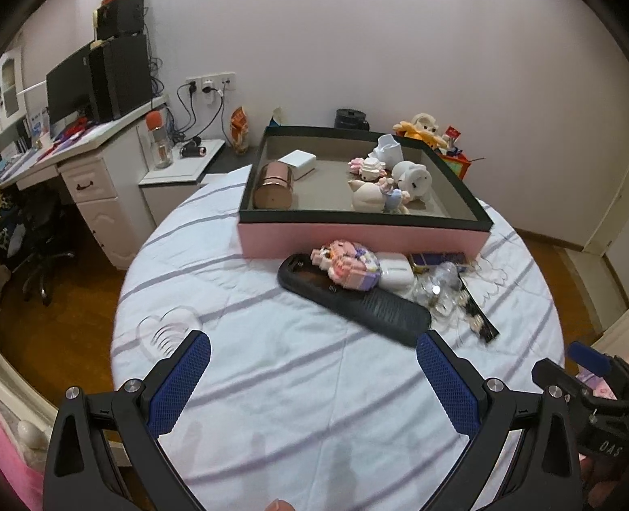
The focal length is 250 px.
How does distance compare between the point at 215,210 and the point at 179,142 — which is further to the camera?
the point at 179,142

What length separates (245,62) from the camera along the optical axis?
0.832 meters

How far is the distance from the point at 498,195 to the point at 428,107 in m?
0.810

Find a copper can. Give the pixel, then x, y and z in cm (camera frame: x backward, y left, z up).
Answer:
(272, 184), at (-26.4, 4.6, 7.8)

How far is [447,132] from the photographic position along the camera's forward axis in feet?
3.316

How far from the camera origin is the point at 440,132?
1.051 meters

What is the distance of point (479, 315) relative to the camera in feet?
0.681

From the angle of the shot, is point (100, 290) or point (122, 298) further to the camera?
point (100, 290)

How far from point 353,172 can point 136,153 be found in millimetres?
964

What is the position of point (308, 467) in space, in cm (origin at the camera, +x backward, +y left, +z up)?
(-12.6, 0.4, -14.5)

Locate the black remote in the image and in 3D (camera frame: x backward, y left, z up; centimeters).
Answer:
(354, 302), at (-21.3, -3.5, -4.1)

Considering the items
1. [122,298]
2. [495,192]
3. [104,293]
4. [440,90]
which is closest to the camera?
[122,298]

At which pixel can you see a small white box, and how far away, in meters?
[296, 160], 0.349 meters

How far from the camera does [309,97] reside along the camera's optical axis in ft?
3.190

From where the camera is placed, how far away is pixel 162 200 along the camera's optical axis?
92.3cm

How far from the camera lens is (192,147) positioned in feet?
3.148

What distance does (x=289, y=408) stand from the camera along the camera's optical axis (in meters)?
0.156

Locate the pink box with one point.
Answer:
[358,239]

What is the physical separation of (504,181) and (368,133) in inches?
55.73

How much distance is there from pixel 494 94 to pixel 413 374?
55.80 inches

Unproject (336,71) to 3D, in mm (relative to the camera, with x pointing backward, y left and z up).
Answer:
(-876, -101, 809)

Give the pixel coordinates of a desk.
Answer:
[80,152]

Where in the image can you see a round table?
[300, 399]
